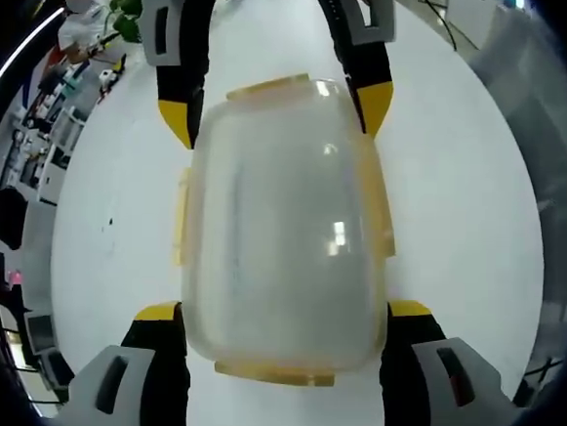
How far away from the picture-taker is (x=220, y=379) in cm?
14.5

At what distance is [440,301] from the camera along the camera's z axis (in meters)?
0.119

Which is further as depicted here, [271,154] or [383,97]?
[271,154]

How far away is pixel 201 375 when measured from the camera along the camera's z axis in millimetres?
150

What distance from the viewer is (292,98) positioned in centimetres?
14.9

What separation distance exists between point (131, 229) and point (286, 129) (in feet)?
0.763

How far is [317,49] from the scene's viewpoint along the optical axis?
0.713ft

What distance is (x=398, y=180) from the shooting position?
15.2cm

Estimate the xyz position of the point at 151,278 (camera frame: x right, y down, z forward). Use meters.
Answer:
(-0.149, 0.076, 0.192)

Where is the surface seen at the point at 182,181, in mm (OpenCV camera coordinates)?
(-112, -35, 208)

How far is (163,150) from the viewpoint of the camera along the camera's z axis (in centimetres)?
23.7

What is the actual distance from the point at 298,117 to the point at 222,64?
22.4 centimetres

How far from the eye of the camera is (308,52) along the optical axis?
0.219m

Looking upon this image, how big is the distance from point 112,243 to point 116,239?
0.014m

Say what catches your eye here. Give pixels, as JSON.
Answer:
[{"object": "clear plastic food container", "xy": [282, 226]}]

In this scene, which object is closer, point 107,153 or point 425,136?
point 425,136

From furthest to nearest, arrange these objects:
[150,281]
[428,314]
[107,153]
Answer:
[107,153], [150,281], [428,314]

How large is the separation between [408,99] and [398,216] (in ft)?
0.432
